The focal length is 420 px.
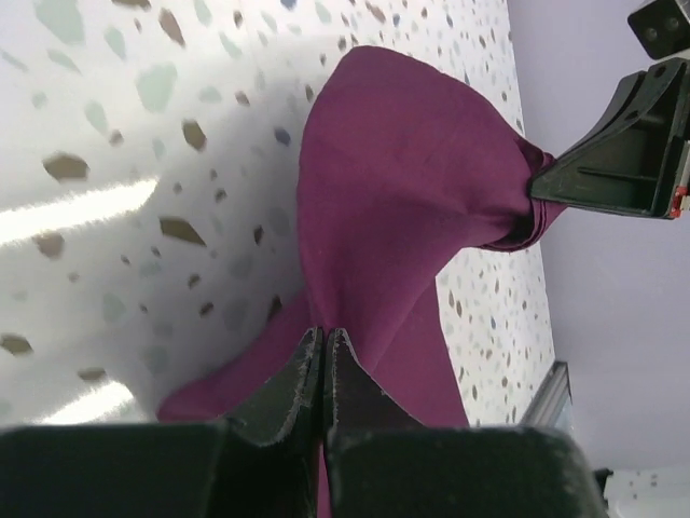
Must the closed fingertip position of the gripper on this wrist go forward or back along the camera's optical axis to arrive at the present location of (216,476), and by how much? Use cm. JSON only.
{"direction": "back", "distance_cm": 11.6}

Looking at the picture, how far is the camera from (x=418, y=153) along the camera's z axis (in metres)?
0.254

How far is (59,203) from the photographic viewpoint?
0.208 meters

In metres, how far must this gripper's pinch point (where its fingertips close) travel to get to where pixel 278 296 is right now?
0.168

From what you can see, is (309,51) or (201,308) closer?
(201,308)

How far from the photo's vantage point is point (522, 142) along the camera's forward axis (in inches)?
11.59

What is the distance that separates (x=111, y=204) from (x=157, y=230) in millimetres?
28

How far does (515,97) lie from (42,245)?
67.3cm

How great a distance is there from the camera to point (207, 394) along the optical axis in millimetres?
251

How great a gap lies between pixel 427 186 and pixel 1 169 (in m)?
0.218

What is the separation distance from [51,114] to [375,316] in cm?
18.8

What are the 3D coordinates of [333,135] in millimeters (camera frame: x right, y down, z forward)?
(-10, -69, 227)

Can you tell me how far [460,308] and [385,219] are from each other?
1.075ft

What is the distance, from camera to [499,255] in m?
0.611

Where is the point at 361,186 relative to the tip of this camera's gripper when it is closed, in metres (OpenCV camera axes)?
(0.013, -0.066, 0.080)

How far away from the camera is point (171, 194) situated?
25.1 cm

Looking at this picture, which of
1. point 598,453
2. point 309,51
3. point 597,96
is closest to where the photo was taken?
point 309,51

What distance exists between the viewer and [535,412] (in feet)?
2.345

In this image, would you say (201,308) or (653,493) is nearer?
(201,308)

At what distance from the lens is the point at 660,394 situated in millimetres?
745

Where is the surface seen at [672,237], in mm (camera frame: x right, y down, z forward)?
(501, -38, 651)

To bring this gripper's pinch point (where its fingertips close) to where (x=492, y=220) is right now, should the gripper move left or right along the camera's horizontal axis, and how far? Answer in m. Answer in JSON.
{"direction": "right", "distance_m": 0.103}

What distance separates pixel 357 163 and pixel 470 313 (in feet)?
1.191

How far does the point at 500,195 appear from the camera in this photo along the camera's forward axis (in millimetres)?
278

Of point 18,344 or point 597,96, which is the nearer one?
point 18,344

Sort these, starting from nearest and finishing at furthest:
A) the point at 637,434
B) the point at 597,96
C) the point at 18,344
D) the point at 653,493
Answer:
the point at 18,344 → the point at 653,493 → the point at 597,96 → the point at 637,434

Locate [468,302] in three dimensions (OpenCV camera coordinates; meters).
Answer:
(0.148, 0.051, 0.535)
